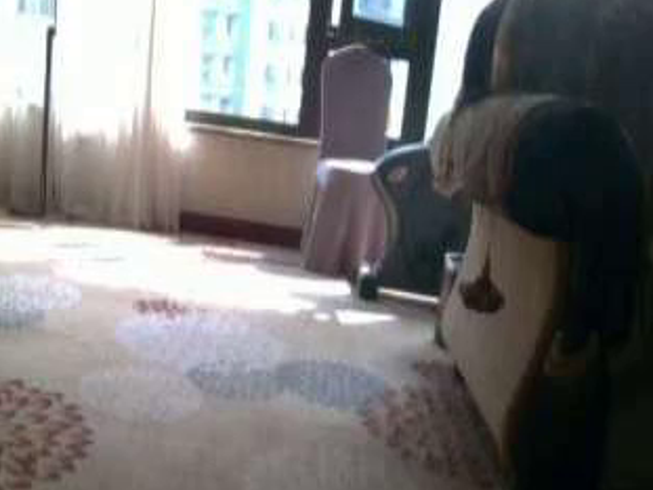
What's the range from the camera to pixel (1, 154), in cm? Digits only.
396.4

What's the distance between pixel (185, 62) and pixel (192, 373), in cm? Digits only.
236.7

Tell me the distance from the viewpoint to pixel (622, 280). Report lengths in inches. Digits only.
60.3

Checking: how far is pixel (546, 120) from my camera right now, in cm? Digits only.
151.6

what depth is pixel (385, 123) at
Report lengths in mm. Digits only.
4080

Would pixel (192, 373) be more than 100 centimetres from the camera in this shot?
Yes.

